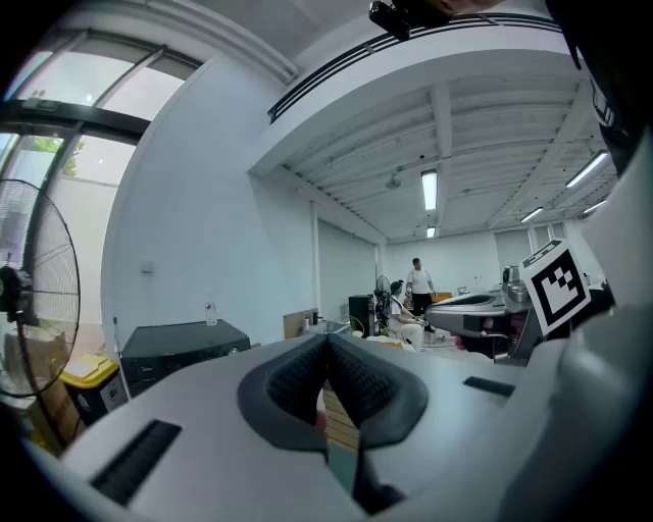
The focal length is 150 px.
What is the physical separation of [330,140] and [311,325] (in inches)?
95.43

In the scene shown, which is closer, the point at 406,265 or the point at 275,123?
the point at 275,123

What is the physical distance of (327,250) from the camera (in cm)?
302.7

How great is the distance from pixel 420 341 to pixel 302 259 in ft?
7.68

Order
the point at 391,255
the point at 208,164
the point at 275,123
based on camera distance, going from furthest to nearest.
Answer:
the point at 391,255
the point at 275,123
the point at 208,164

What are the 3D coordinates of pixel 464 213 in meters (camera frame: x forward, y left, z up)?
(3.139, -3.671, 1.142)

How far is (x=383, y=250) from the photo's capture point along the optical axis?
205.91 inches

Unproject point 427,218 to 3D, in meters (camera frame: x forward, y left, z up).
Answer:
(3.677, -2.784, 1.046)

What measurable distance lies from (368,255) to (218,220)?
4.25 m

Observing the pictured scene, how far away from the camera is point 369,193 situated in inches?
106.27

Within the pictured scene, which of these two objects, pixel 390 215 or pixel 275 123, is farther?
pixel 390 215

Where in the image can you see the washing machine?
(180, 348)

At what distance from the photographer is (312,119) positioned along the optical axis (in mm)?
1058

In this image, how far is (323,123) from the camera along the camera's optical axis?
3.634 ft

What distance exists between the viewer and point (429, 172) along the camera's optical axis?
1557 millimetres

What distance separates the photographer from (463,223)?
148.79 inches

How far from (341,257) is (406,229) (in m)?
2.71

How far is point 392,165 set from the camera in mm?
1940
